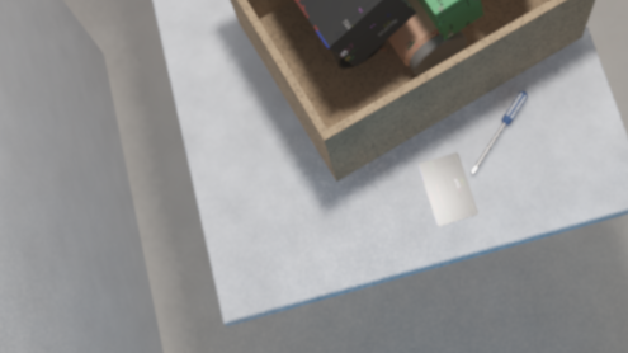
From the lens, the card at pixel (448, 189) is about 128 centimeters away.
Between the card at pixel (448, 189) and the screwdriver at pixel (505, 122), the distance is 11 centimeters.
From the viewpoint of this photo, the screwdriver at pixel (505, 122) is 129 centimeters away.
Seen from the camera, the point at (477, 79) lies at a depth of 124 centimeters.
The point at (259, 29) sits 119 centimeters from the camera.
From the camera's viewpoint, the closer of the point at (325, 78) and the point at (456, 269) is the point at (325, 78).
